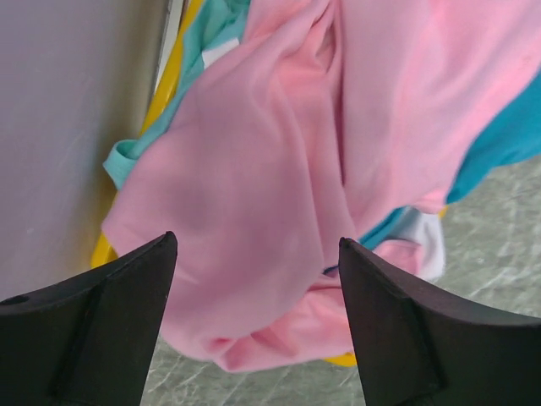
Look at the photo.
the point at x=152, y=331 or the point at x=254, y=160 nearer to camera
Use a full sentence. When the point at x=152, y=331 and the point at x=254, y=160 are compared by distance to the camera, the closer is the point at x=152, y=331.
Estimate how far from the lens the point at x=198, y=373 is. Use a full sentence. The camera is separated from the point at x=198, y=373 by 34.9 cm.
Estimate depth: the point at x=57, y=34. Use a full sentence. From the lens, the point at x=57, y=34 is about 15.3 cm away.
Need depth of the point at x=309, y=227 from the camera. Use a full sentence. The camera sees the point at x=309, y=227 at a depth of 20.0 cm.
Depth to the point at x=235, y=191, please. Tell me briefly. The camera depth at the point at x=235, y=191 is 20.3 cm.
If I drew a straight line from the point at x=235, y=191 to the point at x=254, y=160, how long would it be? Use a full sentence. In the real scene, the point at x=235, y=191 and the point at x=254, y=160 are separated by 2.2 cm, point to point.
